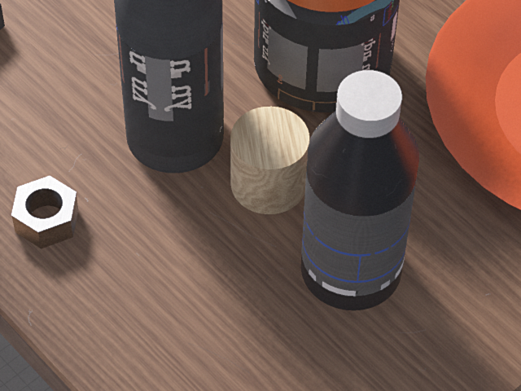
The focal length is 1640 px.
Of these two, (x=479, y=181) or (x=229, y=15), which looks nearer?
(x=479, y=181)

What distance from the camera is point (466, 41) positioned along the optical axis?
37.84 inches

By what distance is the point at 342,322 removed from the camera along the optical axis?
2.847 feet

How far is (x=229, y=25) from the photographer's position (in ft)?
3.233

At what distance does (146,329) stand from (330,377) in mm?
100

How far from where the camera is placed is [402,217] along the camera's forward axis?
816 mm

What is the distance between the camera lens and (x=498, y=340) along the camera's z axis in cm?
86.3

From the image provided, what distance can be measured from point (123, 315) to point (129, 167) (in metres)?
0.097

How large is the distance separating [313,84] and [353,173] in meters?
0.149

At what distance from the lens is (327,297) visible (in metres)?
0.868

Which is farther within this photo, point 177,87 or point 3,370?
point 3,370

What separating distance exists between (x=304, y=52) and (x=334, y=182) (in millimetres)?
134

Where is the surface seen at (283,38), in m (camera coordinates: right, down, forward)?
(0.013, -0.086, 0.900)

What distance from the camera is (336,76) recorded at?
91.5 centimetres

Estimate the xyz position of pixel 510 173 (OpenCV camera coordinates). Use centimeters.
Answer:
(13.8, -1.2, 91.0)

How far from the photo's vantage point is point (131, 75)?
86.4 centimetres

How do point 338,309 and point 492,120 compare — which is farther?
point 492,120
